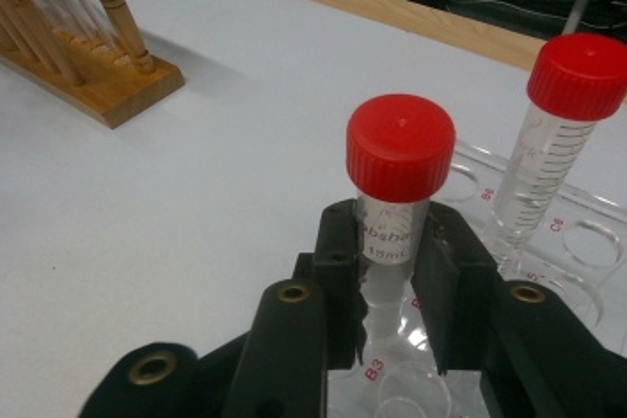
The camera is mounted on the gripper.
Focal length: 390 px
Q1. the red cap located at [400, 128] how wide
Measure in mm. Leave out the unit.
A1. 17

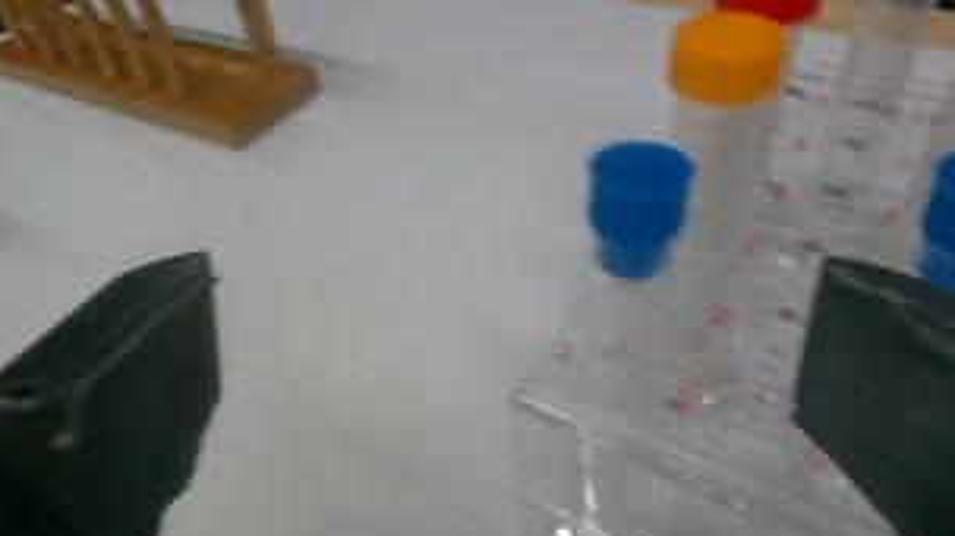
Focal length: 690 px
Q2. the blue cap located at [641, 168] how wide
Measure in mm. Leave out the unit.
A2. 14

